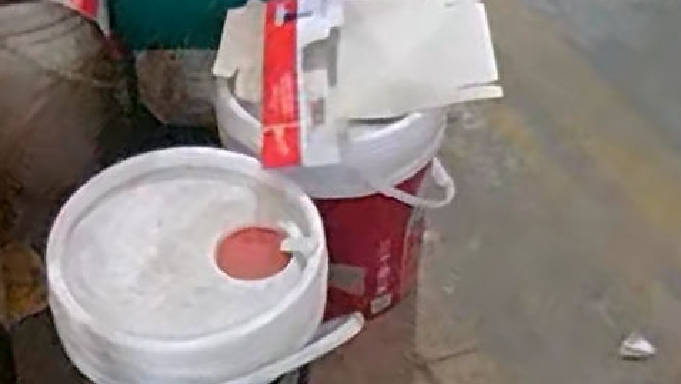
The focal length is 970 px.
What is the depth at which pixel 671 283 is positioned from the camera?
179.1 cm

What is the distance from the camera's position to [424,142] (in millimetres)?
1221

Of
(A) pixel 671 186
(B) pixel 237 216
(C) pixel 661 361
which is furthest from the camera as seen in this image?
(A) pixel 671 186

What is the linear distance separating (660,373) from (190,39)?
3.093 ft

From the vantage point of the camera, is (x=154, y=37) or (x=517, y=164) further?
(x=517, y=164)

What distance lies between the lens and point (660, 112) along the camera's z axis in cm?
217.5

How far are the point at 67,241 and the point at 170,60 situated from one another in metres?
0.47

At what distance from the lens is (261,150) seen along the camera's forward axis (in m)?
1.16

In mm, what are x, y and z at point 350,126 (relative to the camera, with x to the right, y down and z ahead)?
(12, -82, 1210)

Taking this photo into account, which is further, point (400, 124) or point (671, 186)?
point (671, 186)

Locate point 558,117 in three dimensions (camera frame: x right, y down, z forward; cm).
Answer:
(46.7, -16.0, 213.0)

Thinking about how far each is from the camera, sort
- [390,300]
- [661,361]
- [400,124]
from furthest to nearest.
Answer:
1. [661,361]
2. [390,300]
3. [400,124]

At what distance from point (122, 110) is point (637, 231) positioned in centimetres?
100.2

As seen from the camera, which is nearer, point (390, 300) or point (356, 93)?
point (356, 93)

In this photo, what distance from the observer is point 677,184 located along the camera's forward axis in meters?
2.00

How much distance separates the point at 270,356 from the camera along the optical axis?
101.0 cm

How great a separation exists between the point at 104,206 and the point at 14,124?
0.47 metres

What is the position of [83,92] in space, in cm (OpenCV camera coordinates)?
(-40.2, -15.7, 149.1)

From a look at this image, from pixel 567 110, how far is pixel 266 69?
41.43 inches

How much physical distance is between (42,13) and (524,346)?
96.5cm

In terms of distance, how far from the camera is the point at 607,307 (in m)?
1.78

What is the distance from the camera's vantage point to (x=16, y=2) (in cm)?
136.1

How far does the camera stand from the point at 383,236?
4.365 feet
